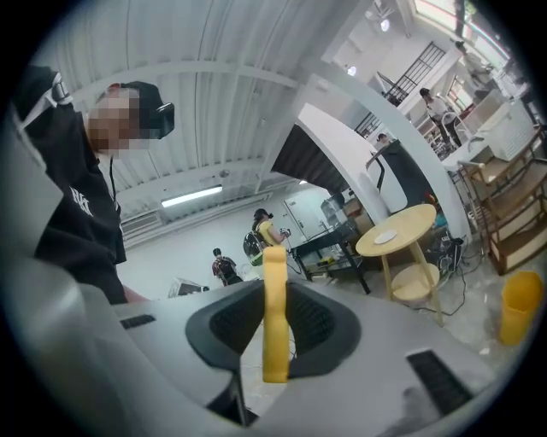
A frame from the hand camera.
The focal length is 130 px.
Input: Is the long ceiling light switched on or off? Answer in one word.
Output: On
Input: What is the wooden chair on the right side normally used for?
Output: Sitting on
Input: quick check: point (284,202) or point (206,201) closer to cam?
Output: It's point (206,201).
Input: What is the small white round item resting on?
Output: It is resting on the round wooden table.
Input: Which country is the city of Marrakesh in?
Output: Marrakesh is in Morocco.
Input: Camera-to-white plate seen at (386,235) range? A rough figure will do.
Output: It's about 0.6 m away.
